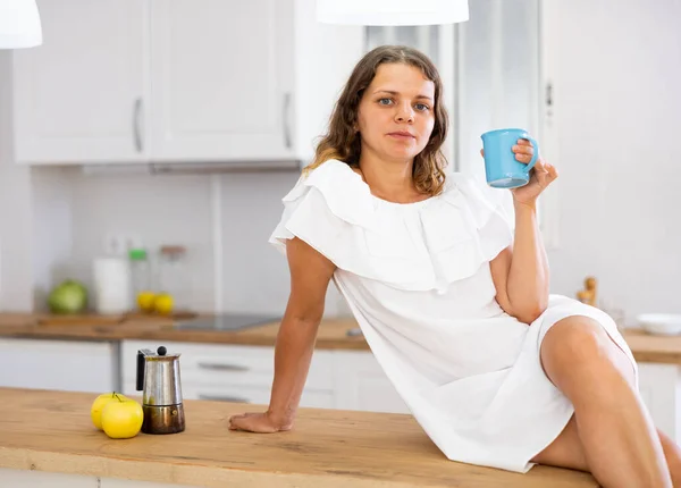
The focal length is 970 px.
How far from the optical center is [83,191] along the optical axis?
4.41m

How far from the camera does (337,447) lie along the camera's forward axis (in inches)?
76.6

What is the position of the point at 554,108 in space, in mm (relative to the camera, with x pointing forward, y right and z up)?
(3717, 823, 522)

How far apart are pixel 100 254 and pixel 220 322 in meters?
0.91

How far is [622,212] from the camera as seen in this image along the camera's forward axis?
3664 mm

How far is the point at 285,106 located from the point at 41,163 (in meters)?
1.15

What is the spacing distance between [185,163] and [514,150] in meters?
2.25

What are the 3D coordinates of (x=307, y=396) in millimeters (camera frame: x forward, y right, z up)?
(3398, -118, -537)

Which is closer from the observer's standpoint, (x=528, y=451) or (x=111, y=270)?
(x=528, y=451)

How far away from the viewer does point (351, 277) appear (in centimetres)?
207

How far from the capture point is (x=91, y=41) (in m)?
3.89

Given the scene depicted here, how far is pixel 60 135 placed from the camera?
3.95m

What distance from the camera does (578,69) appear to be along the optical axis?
12.1 ft

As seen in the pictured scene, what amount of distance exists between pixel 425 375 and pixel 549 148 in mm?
1868

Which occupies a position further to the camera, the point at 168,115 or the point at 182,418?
the point at 168,115

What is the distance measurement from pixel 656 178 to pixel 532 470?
2111mm

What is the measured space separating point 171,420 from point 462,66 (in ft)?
7.04

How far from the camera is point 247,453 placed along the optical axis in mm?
1897

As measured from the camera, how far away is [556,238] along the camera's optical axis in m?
3.73

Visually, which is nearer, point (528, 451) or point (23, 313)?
point (528, 451)

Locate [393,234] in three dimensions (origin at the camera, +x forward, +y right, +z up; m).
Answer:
(2.05, 0.11, 0.02)
